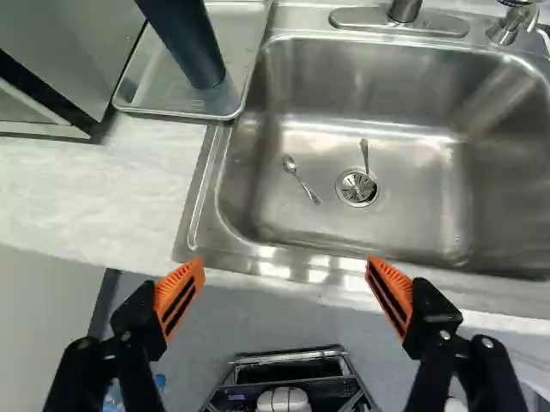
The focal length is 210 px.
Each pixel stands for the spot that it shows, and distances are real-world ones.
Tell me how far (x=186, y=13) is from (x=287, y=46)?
20.9cm

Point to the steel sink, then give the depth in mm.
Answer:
(308, 218), 391 mm

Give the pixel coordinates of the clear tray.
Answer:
[177, 112]

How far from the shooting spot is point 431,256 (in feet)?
1.243

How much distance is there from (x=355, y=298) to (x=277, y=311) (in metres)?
0.900

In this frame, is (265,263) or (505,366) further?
(265,263)

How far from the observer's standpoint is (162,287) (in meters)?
0.134

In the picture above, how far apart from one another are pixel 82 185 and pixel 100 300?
1.138m

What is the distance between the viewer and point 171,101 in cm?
36.7

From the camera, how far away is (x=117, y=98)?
13.88 inches

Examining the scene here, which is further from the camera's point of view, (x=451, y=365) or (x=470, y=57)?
(x=470, y=57)

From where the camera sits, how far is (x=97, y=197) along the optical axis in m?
0.340

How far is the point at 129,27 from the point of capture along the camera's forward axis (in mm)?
347

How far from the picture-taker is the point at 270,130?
46.4cm

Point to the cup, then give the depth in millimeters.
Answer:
(192, 47), 288 millimeters

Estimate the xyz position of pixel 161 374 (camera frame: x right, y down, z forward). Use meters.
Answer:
(-0.624, 0.827, 1.030)

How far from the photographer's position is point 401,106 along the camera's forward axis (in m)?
0.475

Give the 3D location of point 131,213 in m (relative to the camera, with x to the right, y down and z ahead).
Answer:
(-0.245, 0.000, 0.329)

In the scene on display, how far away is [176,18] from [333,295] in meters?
0.409

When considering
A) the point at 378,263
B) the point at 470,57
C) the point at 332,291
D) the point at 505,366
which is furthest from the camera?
the point at 470,57
